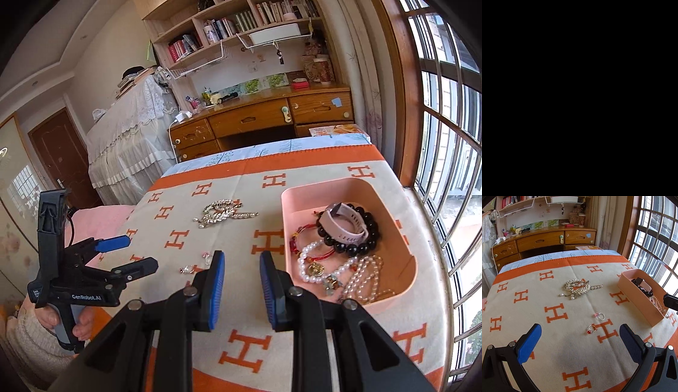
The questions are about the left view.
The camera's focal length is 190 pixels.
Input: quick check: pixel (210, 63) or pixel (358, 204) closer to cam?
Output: pixel (358, 204)
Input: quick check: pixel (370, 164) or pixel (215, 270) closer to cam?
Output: pixel (215, 270)
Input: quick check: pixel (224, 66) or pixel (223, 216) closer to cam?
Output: pixel (223, 216)
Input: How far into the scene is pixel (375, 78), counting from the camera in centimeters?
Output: 52.1 cm
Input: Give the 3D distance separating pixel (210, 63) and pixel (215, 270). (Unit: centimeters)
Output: 140.4 cm
